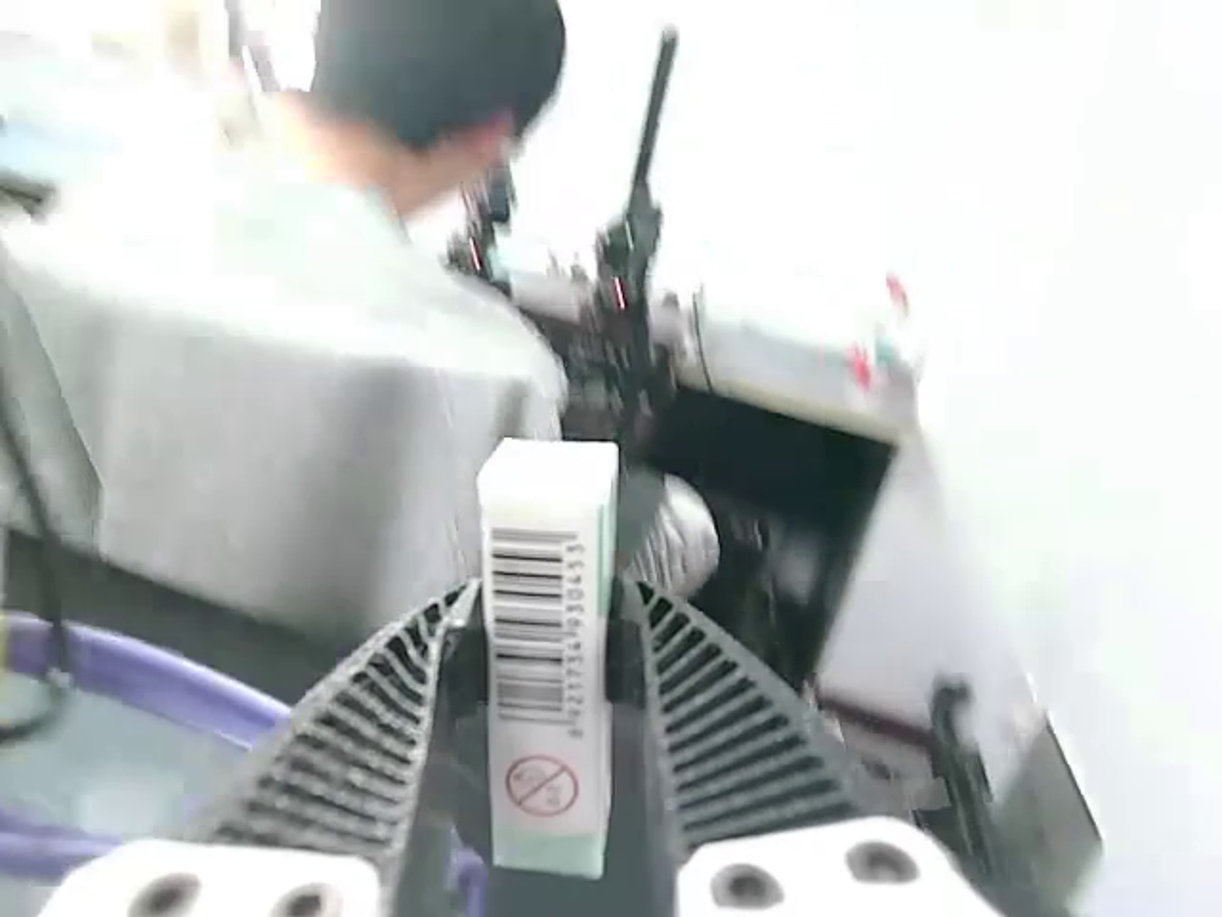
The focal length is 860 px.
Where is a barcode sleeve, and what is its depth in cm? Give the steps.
Pixel: (550, 640)
Opposite edges: (487, 657), (604, 660)
Apparent size = sqrt((604 - 487)^2 + (660 - 657)^2) = 117 px
Actual size ≈ 1.7 cm
Depth = focal length * actual size / apparent size = 860 * 1.7 / 117 = 12.5 cm
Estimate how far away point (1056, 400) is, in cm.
133.8
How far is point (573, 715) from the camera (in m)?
0.131
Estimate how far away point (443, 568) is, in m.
0.532
